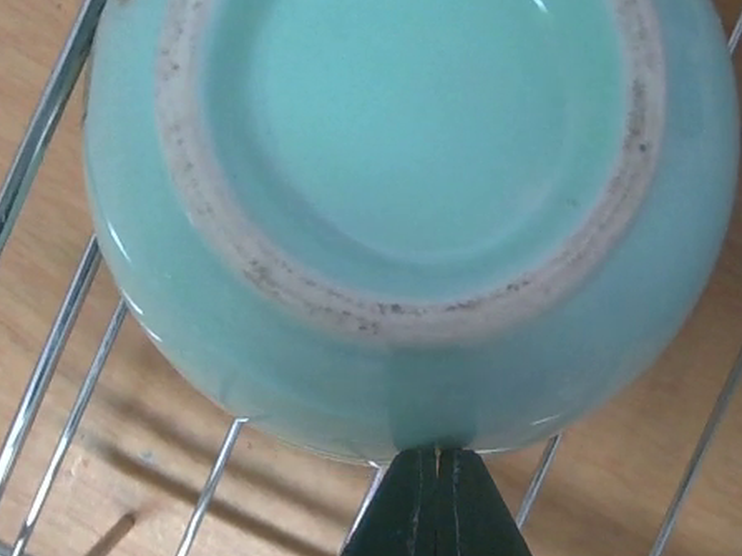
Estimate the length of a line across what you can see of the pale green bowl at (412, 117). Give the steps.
Real span ≈ 8.9 cm
Edges: (87, 162), (736, 162)
Span in pixels = 736 - 87 = 649 px
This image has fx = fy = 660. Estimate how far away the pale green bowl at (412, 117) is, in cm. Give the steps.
Depth = focal length · real span / span in pixels = 660 · 8.9 / 649 = 9.1 cm
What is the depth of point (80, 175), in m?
0.156
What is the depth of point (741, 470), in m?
0.158
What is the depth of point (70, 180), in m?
0.156
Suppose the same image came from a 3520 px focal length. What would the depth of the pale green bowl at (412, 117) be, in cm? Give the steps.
Depth = focal length · real span / span in pixels = 3520 · 8.9 / 649 = 48.3 cm
